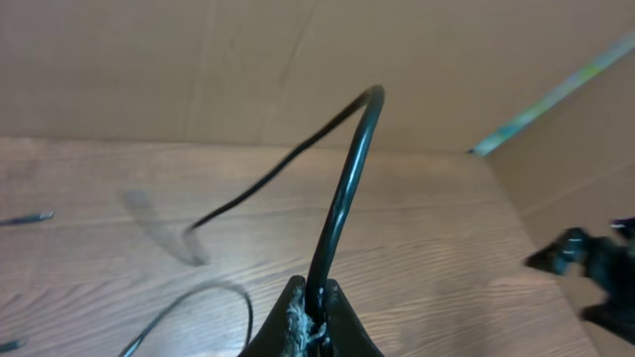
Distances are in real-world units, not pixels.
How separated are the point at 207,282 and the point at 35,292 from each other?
21.7 centimetres

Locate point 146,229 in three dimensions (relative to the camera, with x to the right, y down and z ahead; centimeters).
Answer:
(-27.6, 8.0, 51.4)

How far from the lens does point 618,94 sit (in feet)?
2.494

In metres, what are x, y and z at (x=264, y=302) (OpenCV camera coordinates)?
(-0.089, 0.203, 0.528)

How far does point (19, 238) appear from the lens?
0.442 meters

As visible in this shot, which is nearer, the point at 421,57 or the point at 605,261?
the point at 605,261

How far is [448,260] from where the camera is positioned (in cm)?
73.8

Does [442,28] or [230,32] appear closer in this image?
[230,32]

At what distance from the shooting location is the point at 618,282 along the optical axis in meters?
0.368

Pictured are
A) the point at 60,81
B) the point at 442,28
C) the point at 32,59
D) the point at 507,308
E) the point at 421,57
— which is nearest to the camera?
the point at 32,59

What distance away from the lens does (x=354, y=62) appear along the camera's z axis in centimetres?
57.1

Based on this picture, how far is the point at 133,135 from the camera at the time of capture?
1.888 ft

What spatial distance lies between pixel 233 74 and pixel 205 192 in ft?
0.709

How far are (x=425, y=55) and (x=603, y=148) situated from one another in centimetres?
55.6

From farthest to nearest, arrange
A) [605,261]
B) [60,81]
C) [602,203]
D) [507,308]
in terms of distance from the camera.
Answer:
1. [602,203]
2. [507,308]
3. [60,81]
4. [605,261]

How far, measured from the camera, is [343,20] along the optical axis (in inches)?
19.34

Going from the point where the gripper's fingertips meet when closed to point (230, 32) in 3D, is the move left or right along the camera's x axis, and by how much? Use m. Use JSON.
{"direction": "left", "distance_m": 0.125}

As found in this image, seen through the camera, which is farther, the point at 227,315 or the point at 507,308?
the point at 507,308

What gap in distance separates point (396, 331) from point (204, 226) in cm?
39.6

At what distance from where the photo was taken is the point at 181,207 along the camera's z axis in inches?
21.88

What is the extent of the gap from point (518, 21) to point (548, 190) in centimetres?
51.3

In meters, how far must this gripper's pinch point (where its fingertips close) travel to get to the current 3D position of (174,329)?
0.455

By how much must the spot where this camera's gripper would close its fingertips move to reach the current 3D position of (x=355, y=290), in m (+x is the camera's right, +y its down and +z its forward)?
(0.071, 0.174, 0.510)

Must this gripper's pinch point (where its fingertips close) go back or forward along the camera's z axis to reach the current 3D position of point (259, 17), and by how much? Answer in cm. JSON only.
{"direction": "forward", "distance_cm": 35.7}

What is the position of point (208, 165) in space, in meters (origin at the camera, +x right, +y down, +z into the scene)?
(-0.211, -0.028, 0.620)

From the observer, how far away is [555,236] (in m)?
0.861

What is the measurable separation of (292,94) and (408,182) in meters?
0.391
